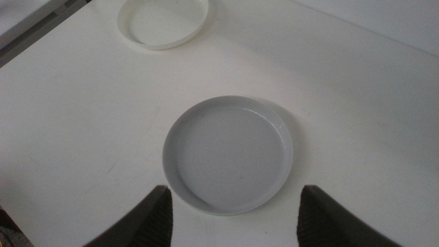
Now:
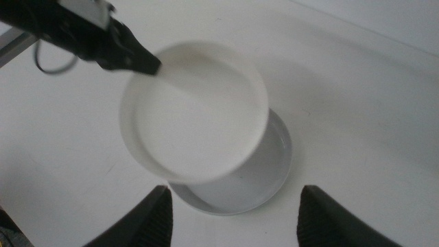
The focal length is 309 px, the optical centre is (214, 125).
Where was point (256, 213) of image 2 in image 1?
[256, 213]
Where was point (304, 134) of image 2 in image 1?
[305, 135]
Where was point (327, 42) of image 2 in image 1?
[327, 43]
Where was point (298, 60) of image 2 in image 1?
[298, 61]
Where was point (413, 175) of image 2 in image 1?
[413, 175]
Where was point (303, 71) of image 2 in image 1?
[303, 71]
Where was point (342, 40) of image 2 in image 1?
[342, 40]
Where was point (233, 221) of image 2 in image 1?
[233, 221]
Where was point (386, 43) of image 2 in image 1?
[386, 43]
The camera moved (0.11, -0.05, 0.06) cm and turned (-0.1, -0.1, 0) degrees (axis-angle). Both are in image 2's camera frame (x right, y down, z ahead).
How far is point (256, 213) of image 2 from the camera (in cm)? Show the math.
Same point in image 1: (256, 213)
Lens distortion: small
Corrected for the turn = (256, 213) rotated by (0.1, 0.1, 0) degrees = (257, 212)
Shift in x = 257 - 256 = 1 px, too small to triangulate
Depth ≈ 39.9 cm
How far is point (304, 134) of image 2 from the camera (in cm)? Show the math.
Same point in image 1: (305, 135)
Lens distortion: small
Corrected for the turn = (305, 135) rotated by (0.1, 0.1, 0) degrees = (306, 134)
Shift in x = 306 - 304 = 2 px, too small to triangulate
Depth ≈ 44.8 cm
